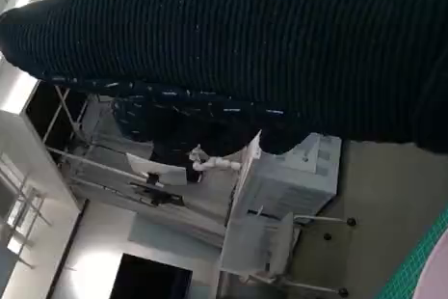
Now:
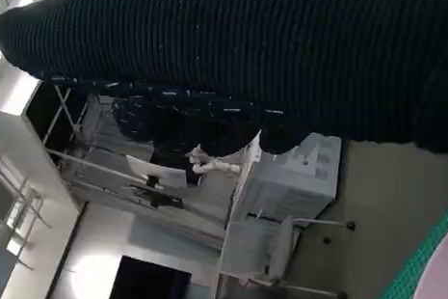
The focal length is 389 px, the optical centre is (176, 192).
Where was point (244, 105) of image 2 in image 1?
on the gripper
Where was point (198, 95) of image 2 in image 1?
on the gripper
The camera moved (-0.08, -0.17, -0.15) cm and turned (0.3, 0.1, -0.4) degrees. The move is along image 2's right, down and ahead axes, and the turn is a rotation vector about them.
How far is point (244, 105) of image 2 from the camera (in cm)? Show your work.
In image 1: it moves with the camera, so can't triangulate
Depth ≈ 7.8 cm
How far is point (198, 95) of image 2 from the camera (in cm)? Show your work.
In image 1: it moves with the camera, so can't triangulate
Depth ≈ 8.1 cm
